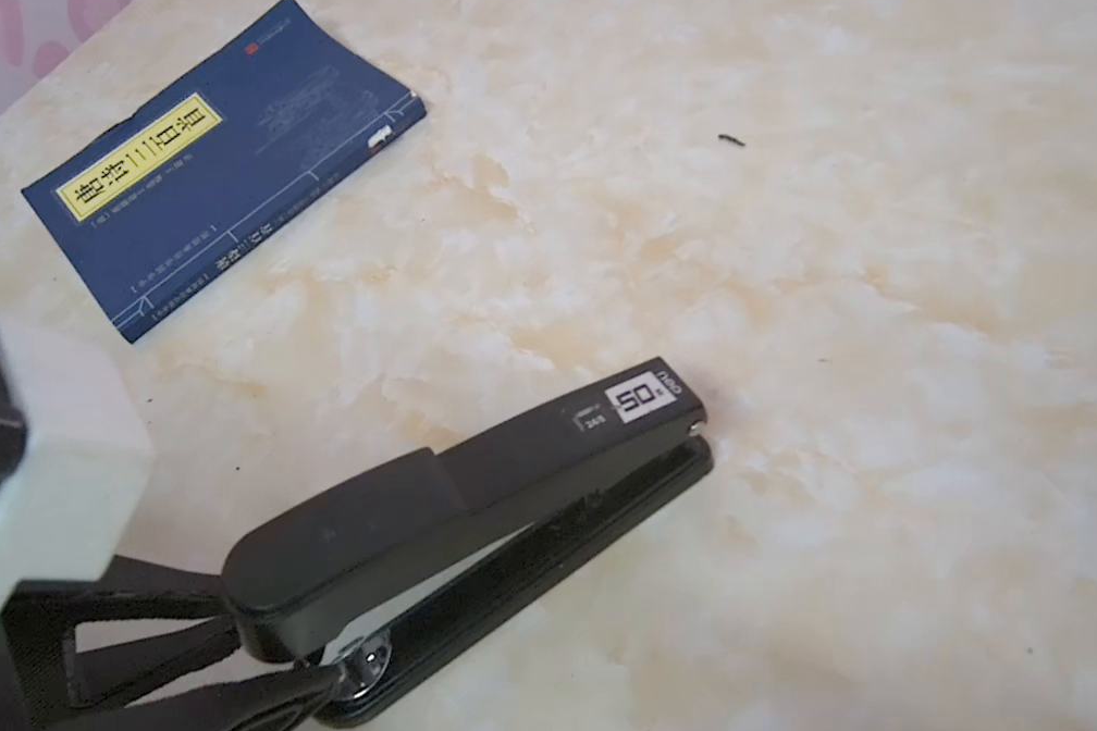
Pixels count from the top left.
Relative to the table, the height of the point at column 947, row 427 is 0.000 m.
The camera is 0.218 m above the table.
